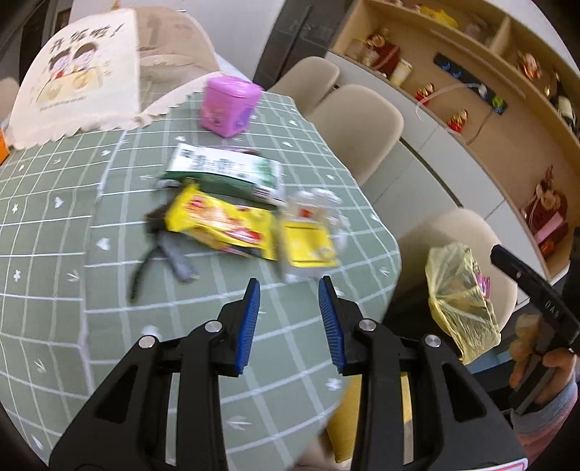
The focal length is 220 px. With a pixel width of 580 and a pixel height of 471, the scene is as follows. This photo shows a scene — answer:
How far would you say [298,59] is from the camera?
1.26 m

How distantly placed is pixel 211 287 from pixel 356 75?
1.25 metres

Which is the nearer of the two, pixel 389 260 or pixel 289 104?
pixel 389 260

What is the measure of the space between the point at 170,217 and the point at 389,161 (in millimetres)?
1024

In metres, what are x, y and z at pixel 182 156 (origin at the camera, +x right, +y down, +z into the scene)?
(-0.131, -0.093, 0.244)

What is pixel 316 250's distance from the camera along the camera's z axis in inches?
9.34

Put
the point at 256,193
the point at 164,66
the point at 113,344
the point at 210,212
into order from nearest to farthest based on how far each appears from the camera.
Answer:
the point at 113,344 < the point at 210,212 < the point at 256,193 < the point at 164,66

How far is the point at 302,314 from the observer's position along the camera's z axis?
217mm

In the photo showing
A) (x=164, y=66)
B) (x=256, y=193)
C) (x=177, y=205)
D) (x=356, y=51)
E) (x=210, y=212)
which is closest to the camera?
(x=177, y=205)

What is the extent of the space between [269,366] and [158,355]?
0.14m

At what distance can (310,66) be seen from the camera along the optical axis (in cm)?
104.6

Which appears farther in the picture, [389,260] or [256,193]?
[389,260]

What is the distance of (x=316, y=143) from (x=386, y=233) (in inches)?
9.56

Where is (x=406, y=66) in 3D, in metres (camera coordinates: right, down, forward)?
(0.681, -0.949, 0.873)

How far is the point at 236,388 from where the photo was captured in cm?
15.2

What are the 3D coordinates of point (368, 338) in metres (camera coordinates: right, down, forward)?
(0.029, 0.038, 0.069)

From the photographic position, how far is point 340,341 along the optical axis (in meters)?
0.07

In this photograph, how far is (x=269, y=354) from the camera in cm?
18.1

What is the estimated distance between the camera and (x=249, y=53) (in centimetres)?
152.3

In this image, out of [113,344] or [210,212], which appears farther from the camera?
[210,212]

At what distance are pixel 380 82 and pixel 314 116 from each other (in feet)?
1.32

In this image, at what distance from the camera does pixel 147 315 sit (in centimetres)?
15.9

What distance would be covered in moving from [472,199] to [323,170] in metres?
0.73
